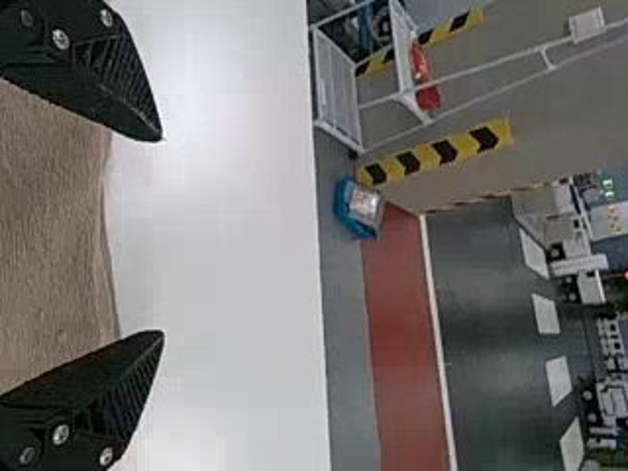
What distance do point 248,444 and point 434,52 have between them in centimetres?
221.6

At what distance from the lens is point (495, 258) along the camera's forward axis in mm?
4616

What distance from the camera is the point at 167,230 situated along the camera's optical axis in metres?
0.314

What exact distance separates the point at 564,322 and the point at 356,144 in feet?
23.696

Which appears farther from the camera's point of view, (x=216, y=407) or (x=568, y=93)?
(x=568, y=93)

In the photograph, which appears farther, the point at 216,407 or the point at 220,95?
the point at 220,95

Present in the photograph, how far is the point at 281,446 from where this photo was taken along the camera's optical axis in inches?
14.09

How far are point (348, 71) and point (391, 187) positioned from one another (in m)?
0.674

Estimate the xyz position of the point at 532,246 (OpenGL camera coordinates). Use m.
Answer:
(3.539, -0.174, -6.775)

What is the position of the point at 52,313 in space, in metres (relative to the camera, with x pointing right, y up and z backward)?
(-0.137, -0.041, -0.225)

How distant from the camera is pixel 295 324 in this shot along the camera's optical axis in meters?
0.403

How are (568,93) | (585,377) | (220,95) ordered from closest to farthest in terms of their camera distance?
(220,95)
(568,93)
(585,377)

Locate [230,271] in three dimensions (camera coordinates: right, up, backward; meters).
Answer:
(-0.069, -0.030, -0.354)

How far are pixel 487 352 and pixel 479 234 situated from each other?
3.942ft

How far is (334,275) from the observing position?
2.024m

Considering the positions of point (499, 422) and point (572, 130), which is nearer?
point (572, 130)

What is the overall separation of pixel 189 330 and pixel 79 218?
11.1cm

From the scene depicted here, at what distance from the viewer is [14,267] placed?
216mm

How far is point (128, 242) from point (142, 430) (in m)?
0.120

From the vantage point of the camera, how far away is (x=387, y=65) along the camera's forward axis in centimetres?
229.8

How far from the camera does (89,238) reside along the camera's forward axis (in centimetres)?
24.9

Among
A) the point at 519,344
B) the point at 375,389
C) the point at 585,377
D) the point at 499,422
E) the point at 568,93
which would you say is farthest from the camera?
the point at 585,377

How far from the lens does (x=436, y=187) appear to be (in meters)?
2.398
